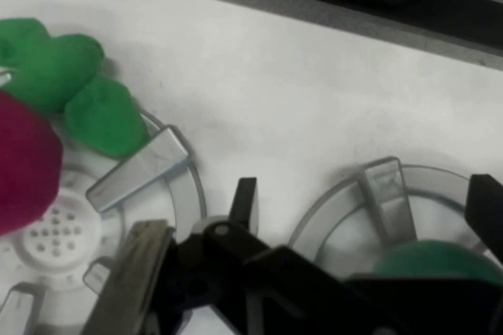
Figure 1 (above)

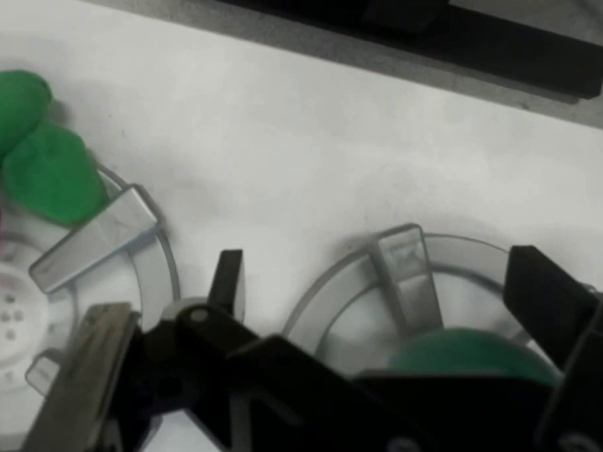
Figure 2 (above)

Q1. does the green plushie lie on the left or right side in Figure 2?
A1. Left.

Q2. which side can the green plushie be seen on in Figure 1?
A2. Left.

